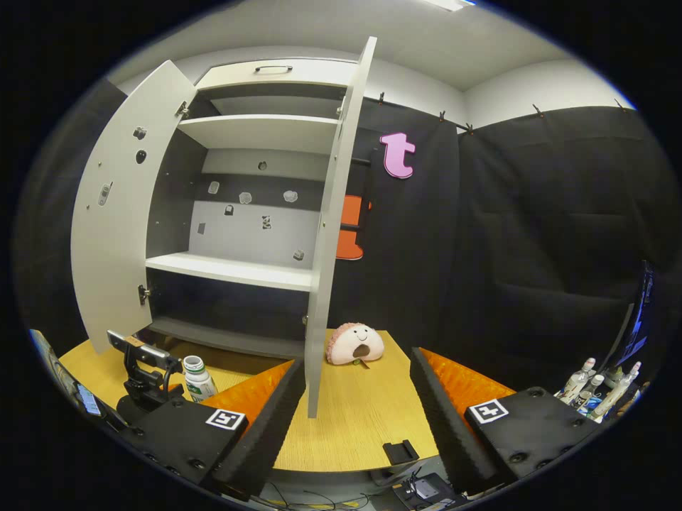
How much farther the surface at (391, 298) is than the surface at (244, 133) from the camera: 18.8 inches.
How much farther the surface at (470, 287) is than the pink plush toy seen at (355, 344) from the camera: 10.2 inches.
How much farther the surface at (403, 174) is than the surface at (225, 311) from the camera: 11.2 inches.
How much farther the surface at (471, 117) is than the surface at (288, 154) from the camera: 13.3 inches.
